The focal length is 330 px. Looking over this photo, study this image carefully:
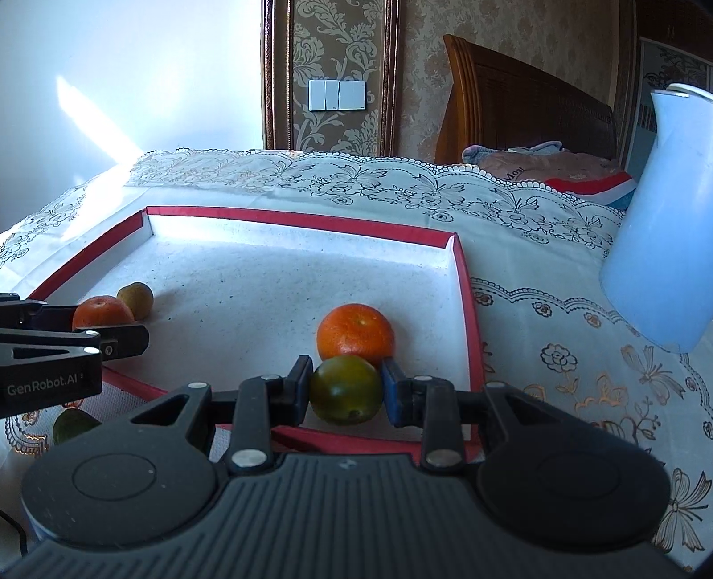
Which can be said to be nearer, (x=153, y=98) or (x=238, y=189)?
(x=238, y=189)

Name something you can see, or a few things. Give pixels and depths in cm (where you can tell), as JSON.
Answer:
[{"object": "green-yellow fruit", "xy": [346, 390], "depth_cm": 12.0}, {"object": "small orange", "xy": [355, 332], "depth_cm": 17.0}, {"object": "tray", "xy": [473, 339], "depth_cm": 17.0}, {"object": "green fruit", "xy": [71, 426]}, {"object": "white-blue kettle", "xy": [664, 232]}]

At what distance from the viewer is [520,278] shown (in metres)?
0.272

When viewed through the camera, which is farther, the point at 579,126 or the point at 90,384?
the point at 579,126

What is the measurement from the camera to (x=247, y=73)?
70.9 centimetres

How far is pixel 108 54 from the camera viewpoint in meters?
0.533

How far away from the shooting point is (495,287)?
26.1cm

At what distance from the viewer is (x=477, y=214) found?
0.378 metres

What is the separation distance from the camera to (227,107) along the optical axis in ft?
2.470

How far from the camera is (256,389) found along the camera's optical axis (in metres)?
0.087

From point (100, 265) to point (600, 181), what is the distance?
5.272ft

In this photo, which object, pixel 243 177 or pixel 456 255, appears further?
pixel 243 177

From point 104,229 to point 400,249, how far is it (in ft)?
1.186

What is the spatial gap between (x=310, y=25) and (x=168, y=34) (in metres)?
0.378

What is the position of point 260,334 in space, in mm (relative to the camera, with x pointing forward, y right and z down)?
(210, -55, 34)

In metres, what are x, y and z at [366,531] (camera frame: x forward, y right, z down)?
(0.039, 0.003, 0.037)

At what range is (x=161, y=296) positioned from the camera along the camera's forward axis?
0.783ft

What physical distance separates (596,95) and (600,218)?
203.0 centimetres
